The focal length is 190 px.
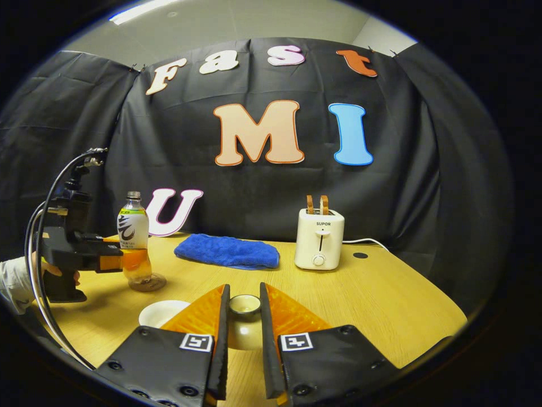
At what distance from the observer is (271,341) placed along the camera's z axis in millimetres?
64

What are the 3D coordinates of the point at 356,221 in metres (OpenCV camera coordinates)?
(0.358, 0.082, 0.686)

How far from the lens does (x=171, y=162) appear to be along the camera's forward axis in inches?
32.76

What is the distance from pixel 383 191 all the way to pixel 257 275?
1.986 feet

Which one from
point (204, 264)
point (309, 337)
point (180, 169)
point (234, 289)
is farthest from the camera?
point (180, 169)

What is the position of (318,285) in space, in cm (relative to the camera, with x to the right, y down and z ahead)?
(12.0, 22.2, 38.3)

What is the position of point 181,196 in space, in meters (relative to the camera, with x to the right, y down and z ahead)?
(-0.459, -0.041, 0.844)

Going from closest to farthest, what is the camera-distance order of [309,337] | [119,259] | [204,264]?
[309,337], [119,259], [204,264]

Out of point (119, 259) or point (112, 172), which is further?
point (112, 172)

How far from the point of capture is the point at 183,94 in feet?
2.526

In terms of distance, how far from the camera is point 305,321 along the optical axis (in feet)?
0.274

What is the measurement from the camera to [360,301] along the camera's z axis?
297 mm

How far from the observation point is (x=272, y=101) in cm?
71.1

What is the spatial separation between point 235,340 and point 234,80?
1063 millimetres

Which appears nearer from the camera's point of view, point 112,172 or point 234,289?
point 234,289

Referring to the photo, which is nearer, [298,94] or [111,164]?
[298,94]

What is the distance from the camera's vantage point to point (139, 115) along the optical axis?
82.3cm

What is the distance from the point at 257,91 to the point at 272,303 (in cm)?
92.9

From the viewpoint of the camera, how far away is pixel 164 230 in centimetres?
75.3

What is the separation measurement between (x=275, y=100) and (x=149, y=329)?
35.35 inches

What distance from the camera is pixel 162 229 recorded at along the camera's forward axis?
0.753m

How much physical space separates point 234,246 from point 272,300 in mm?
469

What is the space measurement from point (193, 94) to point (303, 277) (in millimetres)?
1095
